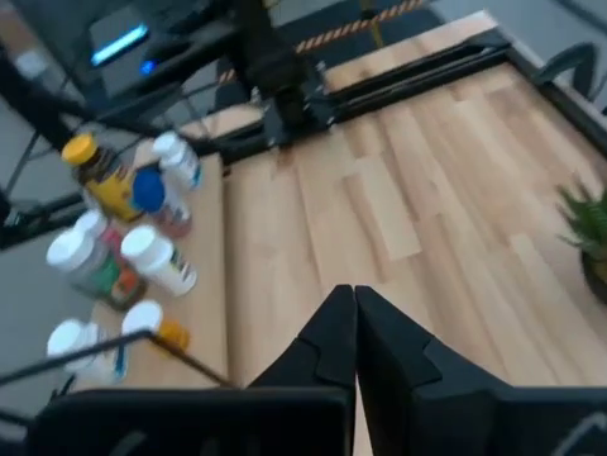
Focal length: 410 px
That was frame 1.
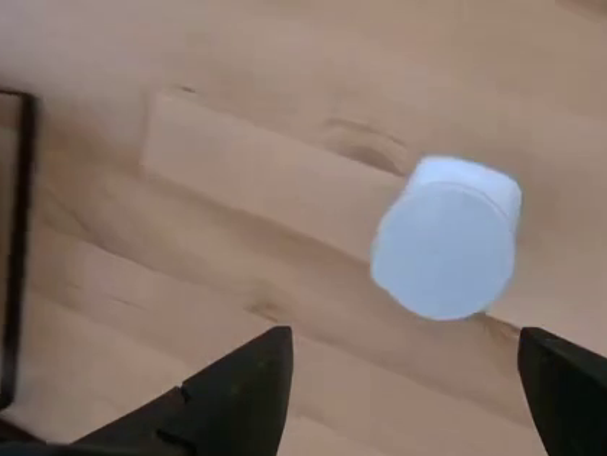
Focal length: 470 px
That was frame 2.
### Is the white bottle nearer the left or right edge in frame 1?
Left.

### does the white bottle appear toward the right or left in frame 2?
Right.

